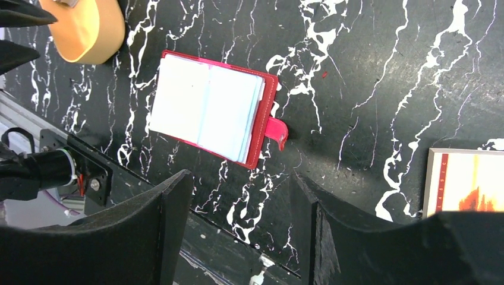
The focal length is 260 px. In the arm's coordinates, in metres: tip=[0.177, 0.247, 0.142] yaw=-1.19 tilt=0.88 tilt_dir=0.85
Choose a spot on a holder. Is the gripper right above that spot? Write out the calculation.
Holder: pixel (109, 37)
Going straight down, the gripper lands at: (303, 149)
Gap right in the image: about -0.251 m
Gap up in the image: about 0.137 m
Image right, in the arm's axes = (cos(yaw), sin(yaw)) = (cos(-1.19), sin(-1.19)) = (0.372, -0.928)
Image up, in the arm's axes = (-sin(yaw), cos(yaw)) = (0.928, 0.372)
Move = gap right * image right + gap up * image up = -0.251 * (0.372, -0.928) + 0.137 * (0.928, 0.372) = (0.034, 0.284) m
Target = tip + move = (0.177, 0.247) + (0.034, 0.284) = (0.211, 0.531) m
Distance to move = sqrt(0.034^2 + 0.284^2) = 0.286 m
Lined up (within 0.02 m)? 0.286 >= 0.02, so no
